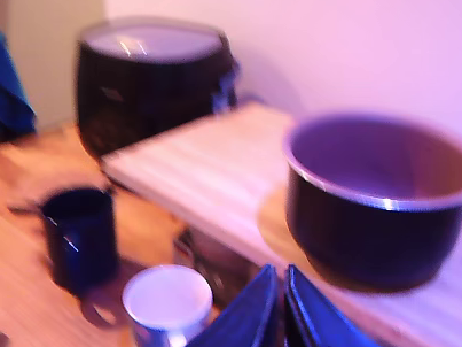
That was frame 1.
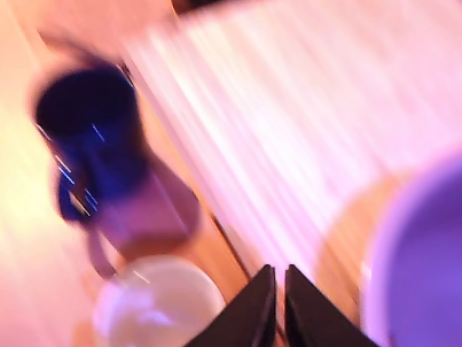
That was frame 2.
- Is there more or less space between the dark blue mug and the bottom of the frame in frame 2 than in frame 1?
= more
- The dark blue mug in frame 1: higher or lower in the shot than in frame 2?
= lower
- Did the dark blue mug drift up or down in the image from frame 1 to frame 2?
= up
